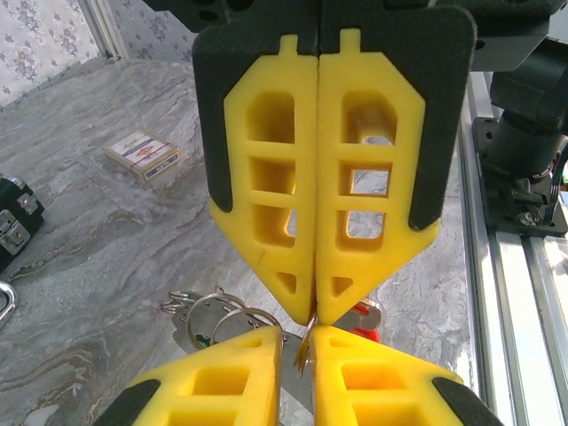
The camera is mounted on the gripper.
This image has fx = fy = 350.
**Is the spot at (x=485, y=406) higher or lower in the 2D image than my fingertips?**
lower

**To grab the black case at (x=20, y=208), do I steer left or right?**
left

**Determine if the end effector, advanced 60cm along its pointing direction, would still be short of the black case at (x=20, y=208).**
no

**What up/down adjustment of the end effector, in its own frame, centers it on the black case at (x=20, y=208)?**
down by 7.1cm

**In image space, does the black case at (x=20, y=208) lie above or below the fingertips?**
above

